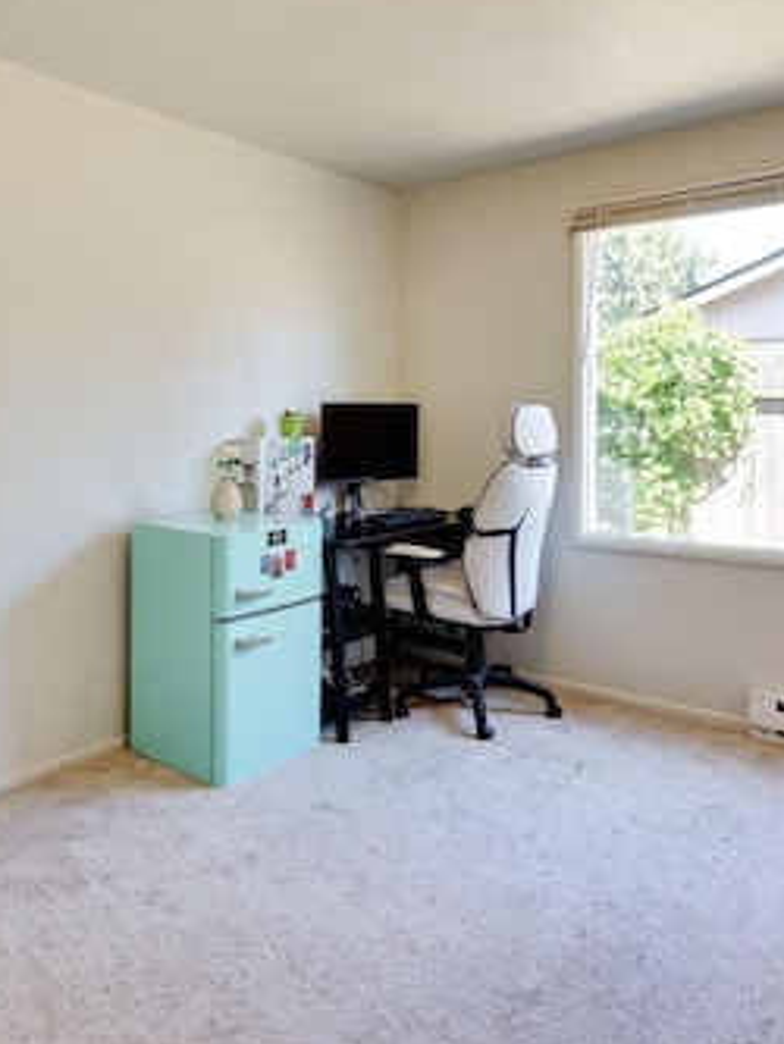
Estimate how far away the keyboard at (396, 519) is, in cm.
372.7
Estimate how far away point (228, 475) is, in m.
3.16
